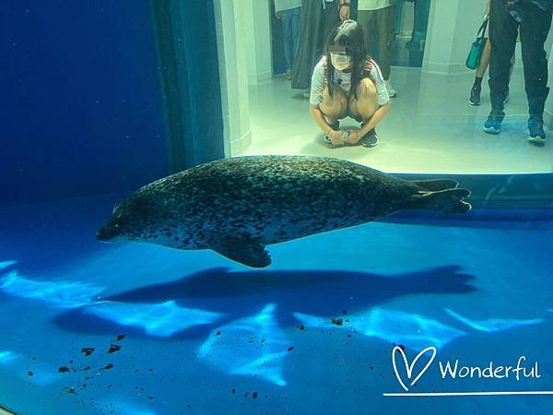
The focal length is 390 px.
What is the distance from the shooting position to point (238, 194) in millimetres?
2553

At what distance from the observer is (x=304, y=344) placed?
227 centimetres

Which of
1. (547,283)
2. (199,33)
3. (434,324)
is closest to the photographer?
(434,324)

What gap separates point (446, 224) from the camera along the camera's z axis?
390cm

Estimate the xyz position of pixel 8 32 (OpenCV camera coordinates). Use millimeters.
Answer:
(-2757, -1799, 4039)

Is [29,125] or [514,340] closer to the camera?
[514,340]

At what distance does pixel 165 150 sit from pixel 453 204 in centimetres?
340

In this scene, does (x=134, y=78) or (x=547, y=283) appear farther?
(x=134, y=78)

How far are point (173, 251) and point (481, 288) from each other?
246 cm

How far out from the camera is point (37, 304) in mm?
2725

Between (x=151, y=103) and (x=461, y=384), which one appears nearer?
(x=461, y=384)

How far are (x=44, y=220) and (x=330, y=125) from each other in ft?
11.6

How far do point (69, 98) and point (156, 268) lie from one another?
8.27 ft

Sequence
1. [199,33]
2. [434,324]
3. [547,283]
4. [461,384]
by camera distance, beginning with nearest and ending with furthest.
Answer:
1. [461,384]
2. [434,324]
3. [547,283]
4. [199,33]

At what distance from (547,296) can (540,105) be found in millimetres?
2691

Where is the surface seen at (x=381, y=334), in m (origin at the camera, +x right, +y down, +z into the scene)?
(0.62, 0.75, 2.31)

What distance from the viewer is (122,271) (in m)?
3.15

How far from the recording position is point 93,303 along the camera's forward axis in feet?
8.83

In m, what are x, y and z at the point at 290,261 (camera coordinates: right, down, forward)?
(0.12, 0.44, 3.24)

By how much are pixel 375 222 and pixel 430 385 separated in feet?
7.31

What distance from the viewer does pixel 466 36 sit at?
14.7ft

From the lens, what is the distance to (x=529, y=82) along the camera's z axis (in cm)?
426

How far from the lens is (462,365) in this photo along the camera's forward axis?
2.02 m
